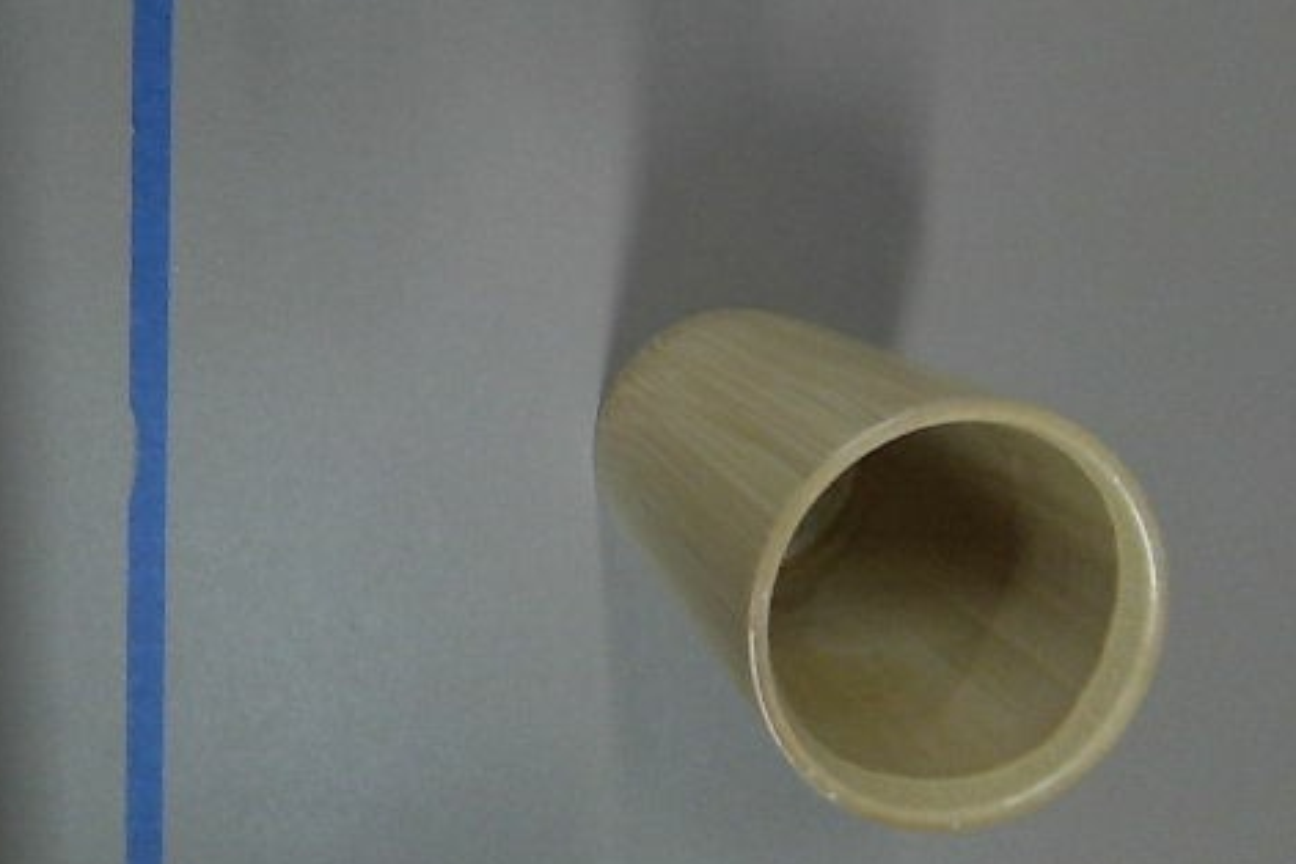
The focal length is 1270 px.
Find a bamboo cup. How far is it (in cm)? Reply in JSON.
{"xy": [914, 559], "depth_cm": 32.3}
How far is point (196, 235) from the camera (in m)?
0.33
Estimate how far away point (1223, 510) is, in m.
0.38
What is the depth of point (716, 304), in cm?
35.3
